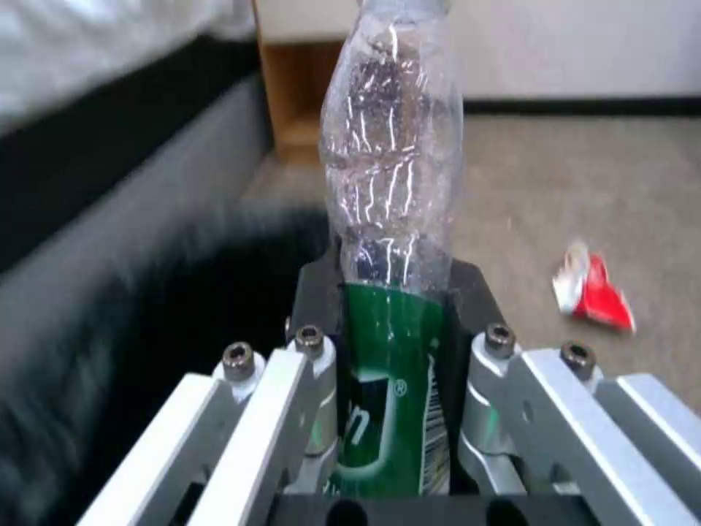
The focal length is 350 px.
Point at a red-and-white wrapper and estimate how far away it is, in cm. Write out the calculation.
Pixel: (585, 293)
Endpoints: (561, 310), (611, 283)
Apparent span = √((611 − 561)² + (310 − 283)²) = 57 px
True span ≈ 9.1 cm
Depth = focal length × true span ÷ apparent span = 350 × 9.1 ÷ 57 = 55.9 cm
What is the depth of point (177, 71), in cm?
77.4
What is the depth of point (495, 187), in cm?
88.0
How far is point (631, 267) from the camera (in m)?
0.663
